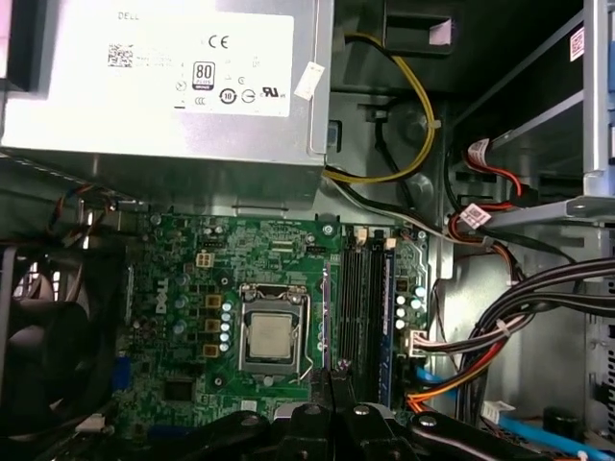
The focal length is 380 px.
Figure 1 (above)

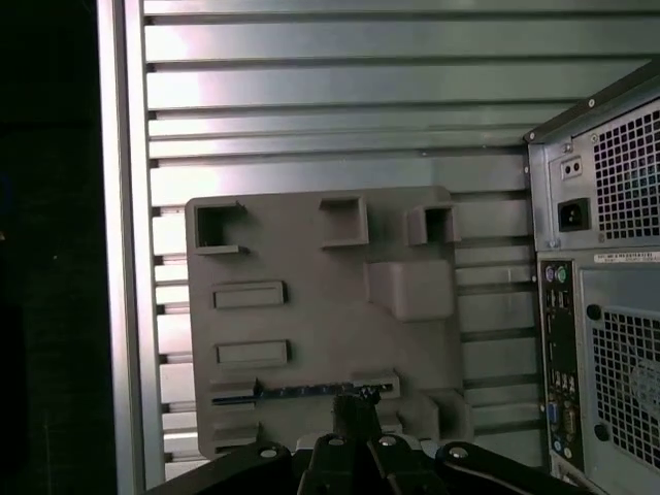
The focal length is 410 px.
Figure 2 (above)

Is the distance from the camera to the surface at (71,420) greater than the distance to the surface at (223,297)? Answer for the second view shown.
Yes

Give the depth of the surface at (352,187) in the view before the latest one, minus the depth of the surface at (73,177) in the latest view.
-31.5 inches

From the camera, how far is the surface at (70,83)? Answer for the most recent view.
44.0 inches

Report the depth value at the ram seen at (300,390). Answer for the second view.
12.5 inches

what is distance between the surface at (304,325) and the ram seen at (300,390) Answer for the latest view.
2.0 inches

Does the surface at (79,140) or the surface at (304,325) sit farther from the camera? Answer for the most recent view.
The surface at (79,140)

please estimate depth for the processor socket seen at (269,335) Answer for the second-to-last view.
11.1 inches

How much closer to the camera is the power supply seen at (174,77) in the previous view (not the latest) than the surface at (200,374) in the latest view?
6.6 inches

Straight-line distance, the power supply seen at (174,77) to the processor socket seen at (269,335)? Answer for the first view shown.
7.5 inches

